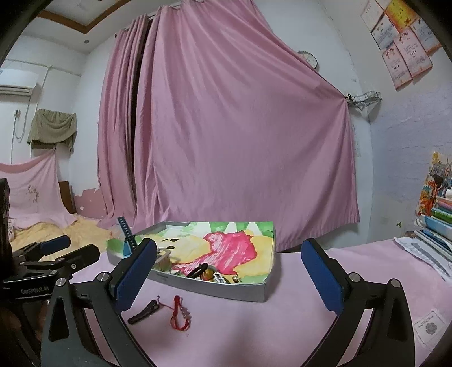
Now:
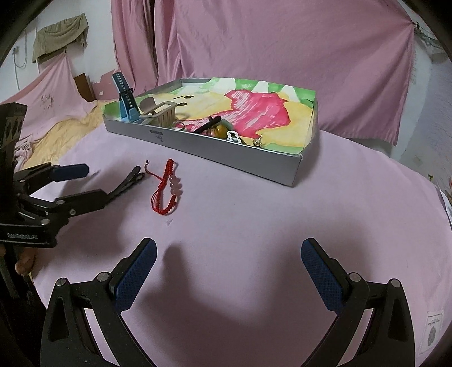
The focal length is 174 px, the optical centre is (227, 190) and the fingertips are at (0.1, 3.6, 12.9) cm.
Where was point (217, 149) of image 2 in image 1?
[208, 288]
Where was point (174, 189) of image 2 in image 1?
[185, 315]
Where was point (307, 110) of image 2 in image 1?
[268, 240]
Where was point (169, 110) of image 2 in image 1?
[166, 257]
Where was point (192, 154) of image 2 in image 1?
[190, 291]
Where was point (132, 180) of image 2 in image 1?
[151, 309]
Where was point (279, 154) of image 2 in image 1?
[251, 286]
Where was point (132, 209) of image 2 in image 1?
[157, 328]
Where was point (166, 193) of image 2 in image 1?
[179, 318]
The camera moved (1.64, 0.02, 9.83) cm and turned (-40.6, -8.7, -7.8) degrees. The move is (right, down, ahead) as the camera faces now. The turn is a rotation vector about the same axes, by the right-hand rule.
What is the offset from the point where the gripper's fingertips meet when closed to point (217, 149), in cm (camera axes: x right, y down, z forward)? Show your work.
In image 1: (208, 288)
Lens distortion: too large to triangulate
Depth ~ 16.7 cm
Right of the camera = (x - centre x) * depth / focal length = (217 - 227) * 16.7 / 174 = -1.0 cm
Down from the camera = (y - centre y) * depth / focal length = (149 - 190) * 16.7 / 174 = -3.9 cm
Offset = (right, down, depth) - fingertips = (-1.0, -3.9, 16.7) - (0.1, 3.6, 12.9) = (-1.1, -7.5, 3.8) cm
Is that point where the fingertips would close? no
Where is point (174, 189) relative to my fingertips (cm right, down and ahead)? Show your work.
In image 1: (185, 315)
Lens distortion: too large to triangulate
Depth ~ 16.4 cm
Right of the camera ~ -5.2 cm
Down from the camera ~ -0.1 cm
Offset = (right, down, depth) - fingertips = (-5.2, -0.1, 16.4) - (0.1, 3.6, 12.9) = (-5.3, -3.7, 3.5) cm
Is that point where the fingertips would close? no
